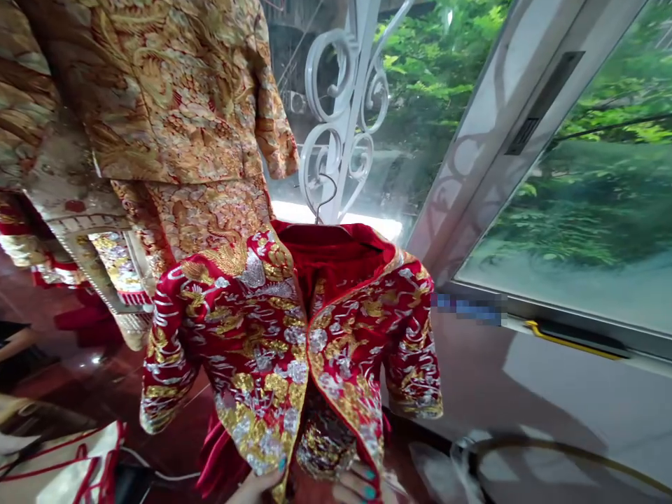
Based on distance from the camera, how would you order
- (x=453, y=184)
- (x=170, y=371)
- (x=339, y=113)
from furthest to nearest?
1. (x=453, y=184)
2. (x=170, y=371)
3. (x=339, y=113)

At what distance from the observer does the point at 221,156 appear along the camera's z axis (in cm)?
44.2

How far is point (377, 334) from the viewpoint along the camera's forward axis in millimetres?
424

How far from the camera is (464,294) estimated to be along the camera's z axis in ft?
2.359

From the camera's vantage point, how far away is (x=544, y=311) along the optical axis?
0.663 metres

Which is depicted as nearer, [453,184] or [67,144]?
[67,144]

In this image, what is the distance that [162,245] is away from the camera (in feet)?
1.394

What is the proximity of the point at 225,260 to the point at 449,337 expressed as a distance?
0.761 meters

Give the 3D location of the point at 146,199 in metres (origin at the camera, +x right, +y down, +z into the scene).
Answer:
(-0.347, -0.127, 0.368)

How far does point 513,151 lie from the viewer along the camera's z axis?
471 mm

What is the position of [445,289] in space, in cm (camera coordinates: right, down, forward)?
(33.4, 15.3, 74.9)

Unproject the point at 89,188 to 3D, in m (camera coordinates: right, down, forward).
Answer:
(-0.437, -0.150, 0.343)

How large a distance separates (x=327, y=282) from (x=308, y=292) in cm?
4.1

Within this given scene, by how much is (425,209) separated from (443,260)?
0.200 meters

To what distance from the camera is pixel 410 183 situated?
595 mm

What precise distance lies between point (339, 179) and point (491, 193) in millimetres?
381

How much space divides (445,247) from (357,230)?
38.9 centimetres

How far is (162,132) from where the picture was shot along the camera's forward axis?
32.9 centimetres

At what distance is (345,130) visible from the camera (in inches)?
11.76

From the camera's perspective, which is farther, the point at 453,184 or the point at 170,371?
the point at 453,184

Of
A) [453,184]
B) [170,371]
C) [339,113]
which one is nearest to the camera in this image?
[339,113]

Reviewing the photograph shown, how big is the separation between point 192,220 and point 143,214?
8.7 cm
